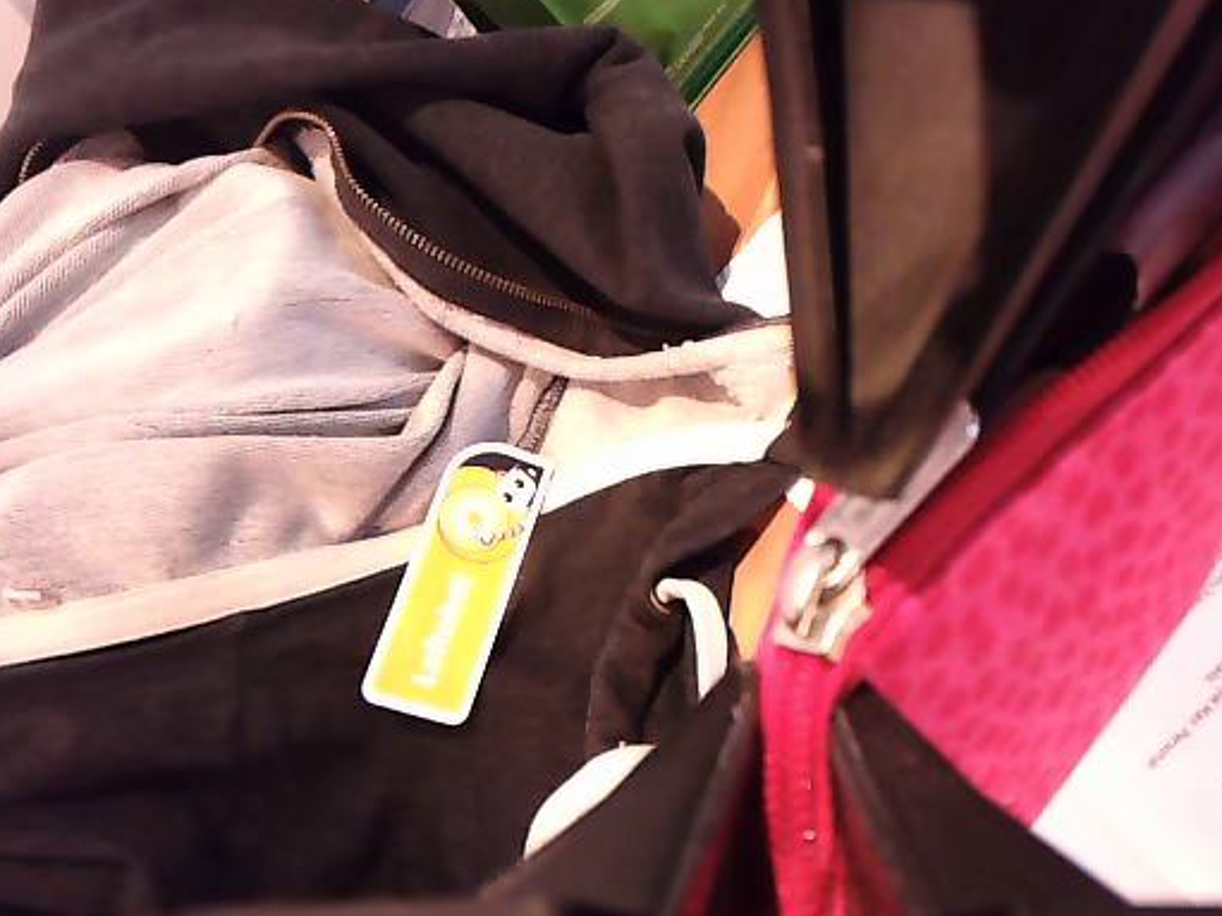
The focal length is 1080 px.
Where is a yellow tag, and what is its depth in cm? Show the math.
Location: (426, 670)
Opposite edges: (410, 714), (503, 445)
Apparent span = √((503 − 410)² + (714 − 445)²) = 285 px
True span ≈ 10.1 cm
Distance = focal length × true span / apparent span = 1080 × 10.1 / 285 = 38.3 cm
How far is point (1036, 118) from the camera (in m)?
0.093
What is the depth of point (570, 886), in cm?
8.2
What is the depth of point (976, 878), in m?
0.082
